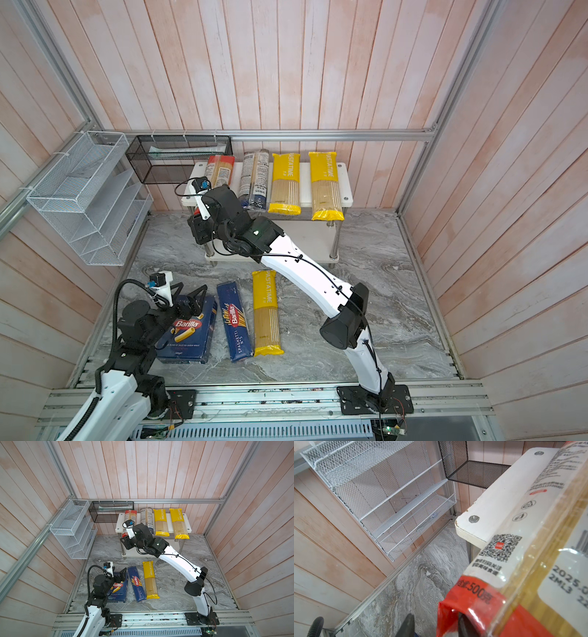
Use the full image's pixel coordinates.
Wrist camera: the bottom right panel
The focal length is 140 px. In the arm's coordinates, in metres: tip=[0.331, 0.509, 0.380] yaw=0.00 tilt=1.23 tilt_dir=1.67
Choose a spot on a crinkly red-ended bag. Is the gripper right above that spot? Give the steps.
Crinkly red-ended bag: pixel (515, 613)
Going straight down, the gripper lands at: (434, 620)
Gap right in the picture ≈ 0.049 m
Gap up in the picture ≈ -0.003 m
Picture right, in the arm's axes = (cos(yaw), sin(yaw)) = (cos(0.00), sin(0.00)) = (1.000, 0.000)
Picture up, in the arm's axes = (-sin(yaw), cos(yaw)) = (0.000, 1.000)
Move = gap right × picture right + gap up × picture up = 0.049 × (1.000, 0.000) + (-0.003) × (0.000, 1.000) = (0.049, -0.003) m
Goal = tip + move = (0.331, 0.509) + (0.049, -0.003) = (0.380, 0.506) m
Length of the move = √(0.049² + (-0.003)²) = 0.049 m
Lined up (within 0.02 m)? 0.049 ≥ 0.02, so no
